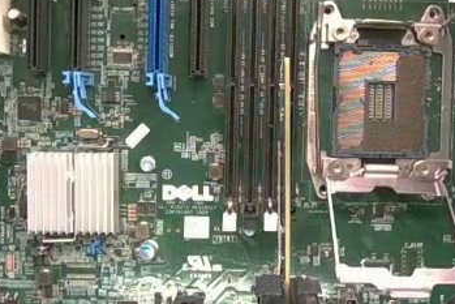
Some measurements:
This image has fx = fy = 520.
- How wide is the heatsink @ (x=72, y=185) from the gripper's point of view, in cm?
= 4.6
